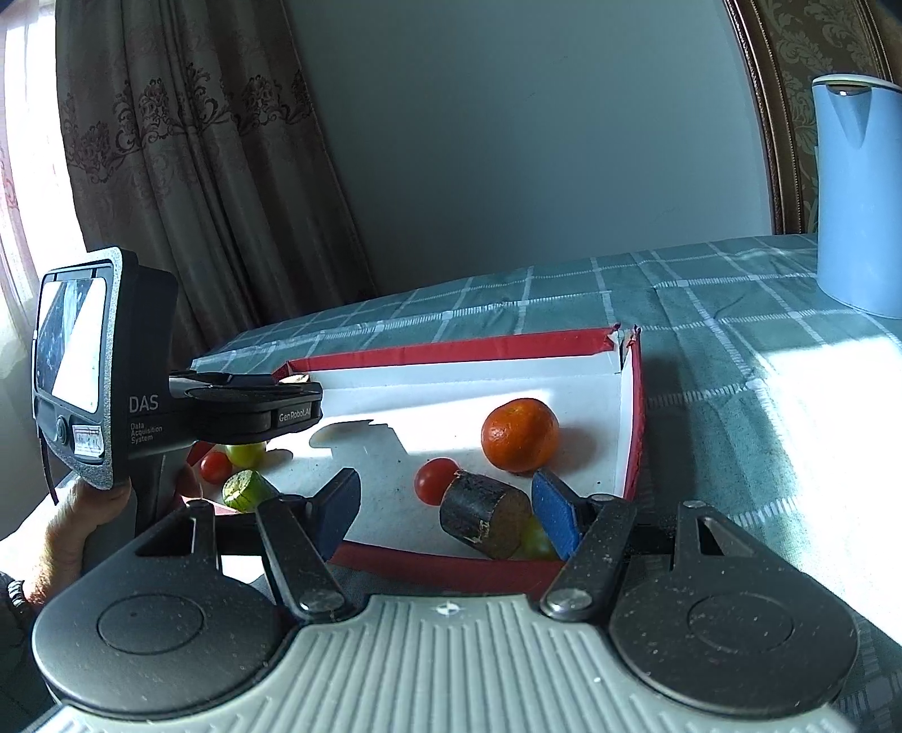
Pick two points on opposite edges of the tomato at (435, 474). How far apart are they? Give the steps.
Real size: about 2.7 cm
Edge pixels: (421, 500), (445, 457)
Apparent size = sqrt((445 - 421)^2 + (500 - 457)^2) = 49 px
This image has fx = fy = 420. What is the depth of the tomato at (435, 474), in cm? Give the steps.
Distance = focal length * real size / apparent size = 420 * 2.7 / 49 = 23.1 cm
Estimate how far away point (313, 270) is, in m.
1.238
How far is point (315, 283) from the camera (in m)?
1.251
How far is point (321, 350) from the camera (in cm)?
51.3
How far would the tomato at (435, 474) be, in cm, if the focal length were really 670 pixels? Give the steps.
Distance = focal length * real size / apparent size = 670 * 2.7 / 49 = 36.9 cm
